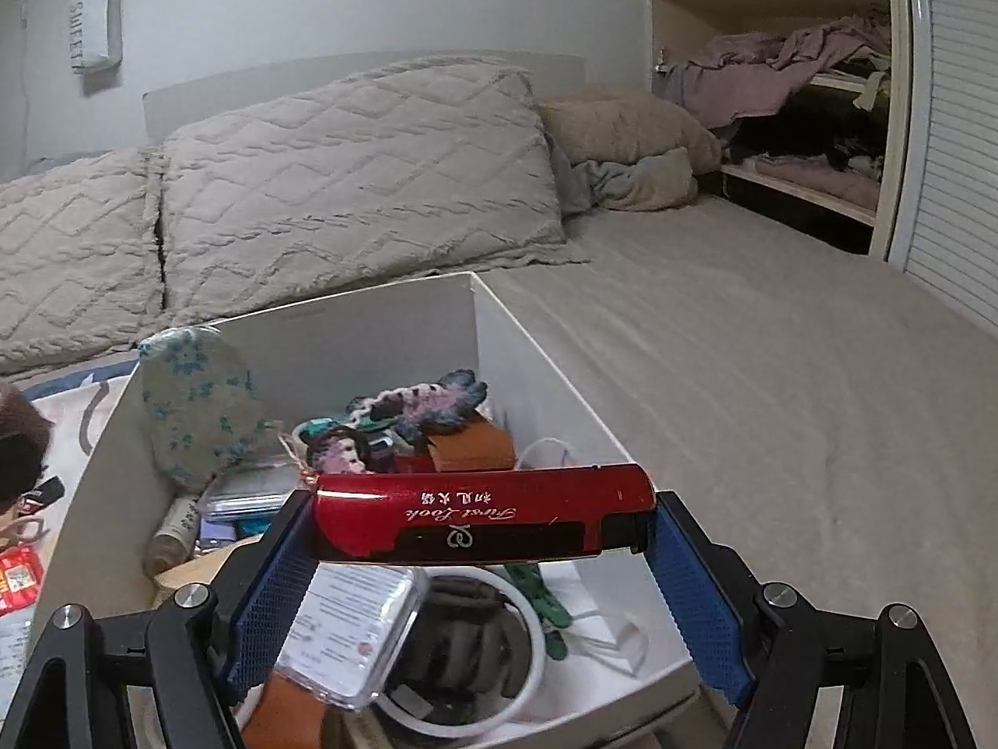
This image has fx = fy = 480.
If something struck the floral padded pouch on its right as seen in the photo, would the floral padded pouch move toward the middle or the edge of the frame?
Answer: the edge
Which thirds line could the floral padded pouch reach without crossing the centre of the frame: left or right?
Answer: left
